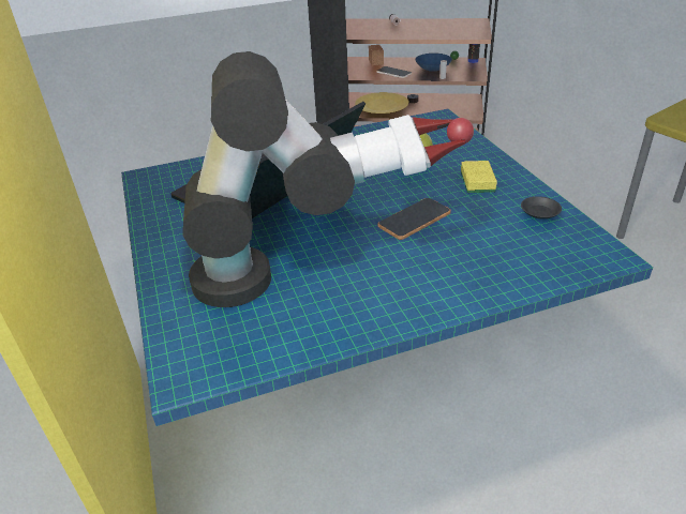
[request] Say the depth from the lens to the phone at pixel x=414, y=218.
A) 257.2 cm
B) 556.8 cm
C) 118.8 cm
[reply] C)
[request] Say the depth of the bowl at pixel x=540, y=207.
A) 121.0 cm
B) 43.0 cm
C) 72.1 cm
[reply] A)
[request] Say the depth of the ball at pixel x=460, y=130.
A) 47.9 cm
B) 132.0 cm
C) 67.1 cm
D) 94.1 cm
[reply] D)
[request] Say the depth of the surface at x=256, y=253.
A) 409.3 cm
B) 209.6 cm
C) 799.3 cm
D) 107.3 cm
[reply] D)
